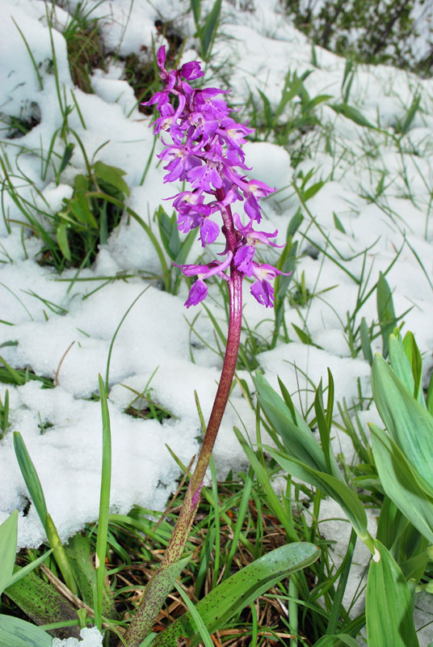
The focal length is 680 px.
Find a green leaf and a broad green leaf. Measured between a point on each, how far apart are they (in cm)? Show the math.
Green leaf: at (102, 506), depth: about 24.6 cm
Broad green leaf: at (43, 509), depth: about 24.8 cm
Gap across the image: about 2.2 cm
Depth gap = 24.8 - 24.6 = 0.2 cm
Total distance = sqrt(gap across the image^2 + depth gap^2) = sqrt(2.2^2 + 0.2^2) = 2.2 cm
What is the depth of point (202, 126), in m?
0.222
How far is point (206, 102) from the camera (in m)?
0.222
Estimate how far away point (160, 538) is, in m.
0.301
